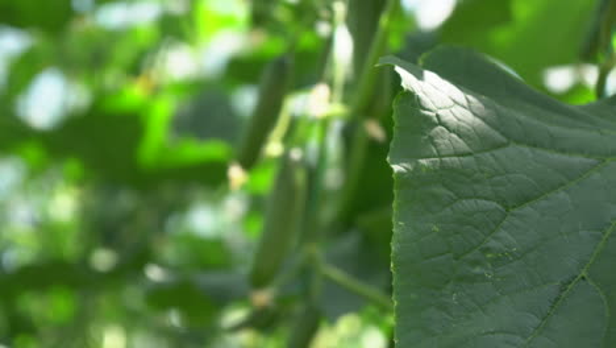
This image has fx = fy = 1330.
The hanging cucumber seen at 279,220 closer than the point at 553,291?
No.
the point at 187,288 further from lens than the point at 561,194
Yes.
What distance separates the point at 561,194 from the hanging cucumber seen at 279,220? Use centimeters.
34.6 centimeters.
